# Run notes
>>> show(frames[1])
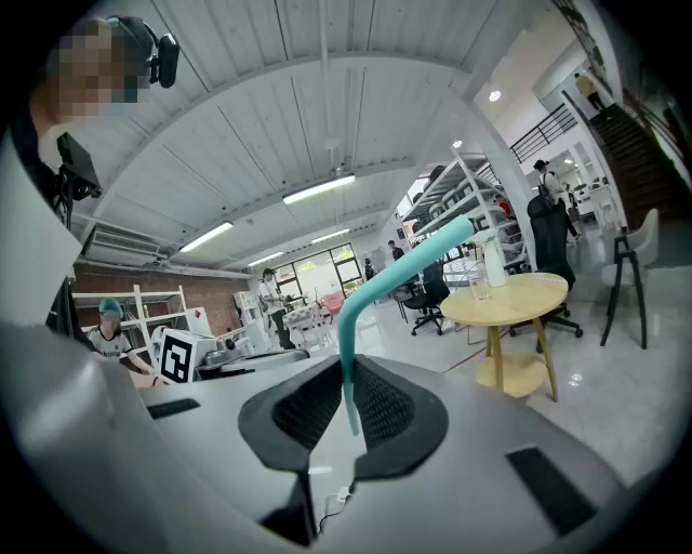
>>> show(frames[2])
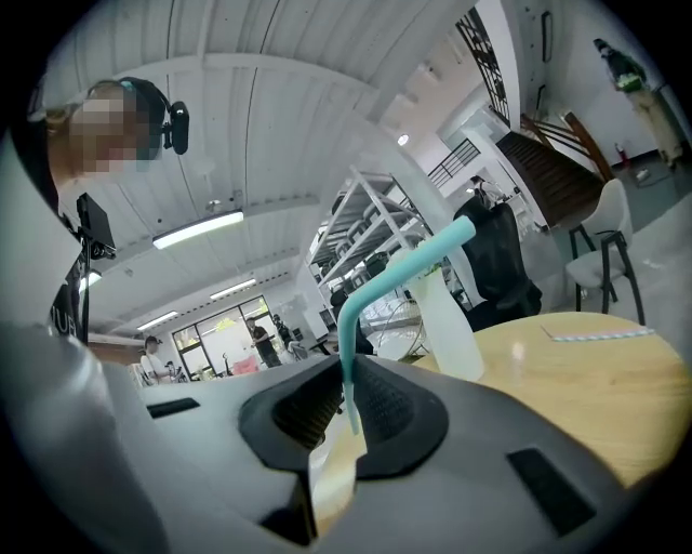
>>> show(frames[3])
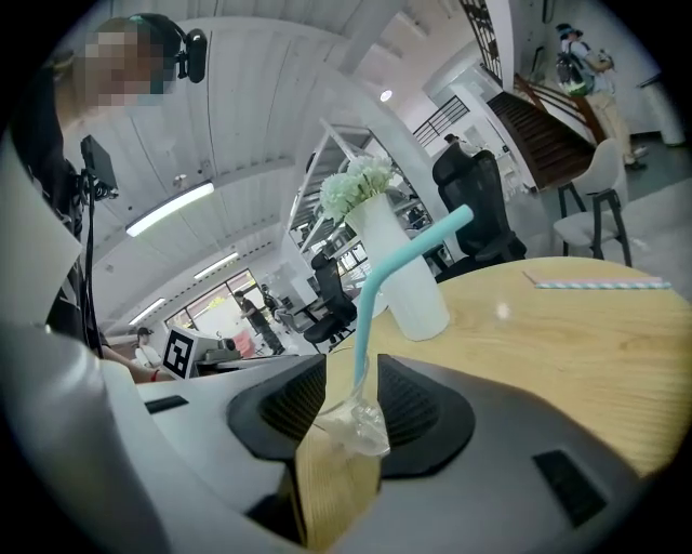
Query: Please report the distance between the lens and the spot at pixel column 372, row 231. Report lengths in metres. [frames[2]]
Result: It's about 1.4 m away.
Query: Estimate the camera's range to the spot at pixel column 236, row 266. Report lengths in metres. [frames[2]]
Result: That's 3.5 m.
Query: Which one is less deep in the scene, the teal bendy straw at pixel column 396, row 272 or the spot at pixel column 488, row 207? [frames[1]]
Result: The teal bendy straw at pixel column 396, row 272 is closer.
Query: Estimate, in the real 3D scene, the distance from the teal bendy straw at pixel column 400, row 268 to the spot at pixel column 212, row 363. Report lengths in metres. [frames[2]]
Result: I get 5.7 m.
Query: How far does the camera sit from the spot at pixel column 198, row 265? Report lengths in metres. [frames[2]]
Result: 2.6 m or so.
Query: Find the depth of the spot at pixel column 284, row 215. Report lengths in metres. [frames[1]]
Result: Depth: 3.5 m.
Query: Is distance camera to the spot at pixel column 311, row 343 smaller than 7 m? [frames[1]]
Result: Yes
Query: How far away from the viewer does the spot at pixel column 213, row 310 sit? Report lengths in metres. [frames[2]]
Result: 3.9 m from the camera.
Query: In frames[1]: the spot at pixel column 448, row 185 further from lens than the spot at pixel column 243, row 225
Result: No
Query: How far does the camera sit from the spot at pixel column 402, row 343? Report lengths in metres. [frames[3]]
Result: Maybe 0.3 m.
